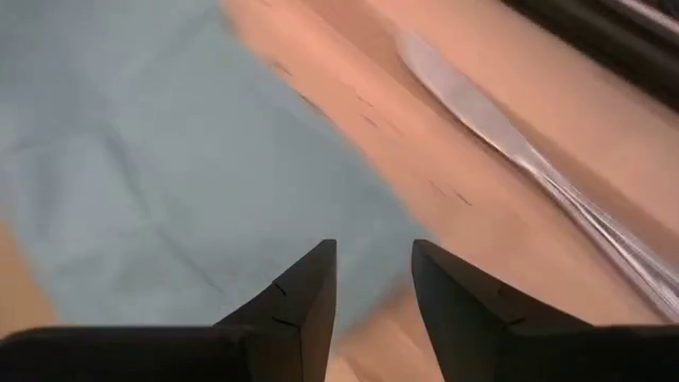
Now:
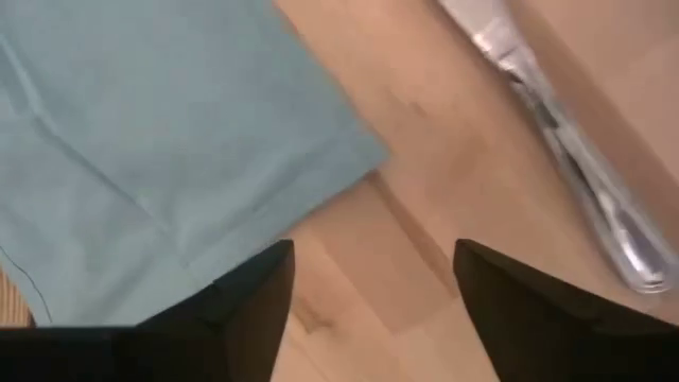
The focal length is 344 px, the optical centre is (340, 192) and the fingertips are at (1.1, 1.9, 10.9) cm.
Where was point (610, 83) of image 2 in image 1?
[601, 167]
